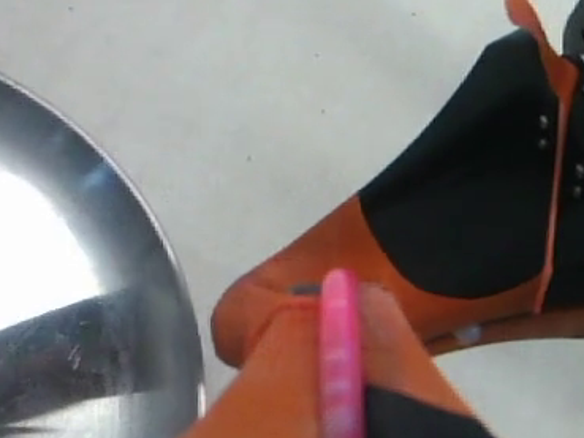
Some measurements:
Depth to the stick located at (339, 404), please. Measure in millimeters.
Answer:
84
I'm trying to figure out if the surface at (537, 421) or the surface at (562, 176) is closer to the camera. Which?
Answer:
surface at (562, 176)
Distance of the surface at (105, 247) from the lens (millimeters)?
Answer:
305
Depth reading at the surface at (288, 24) (millimeters)?
Answer:
377
Estimate how far from the lens the surface at (380, 369) is. Measure in millimeters.
Answer:
91
How far is the surface at (35, 56) from where the picture was taken (millimeters)?
Answer:
315
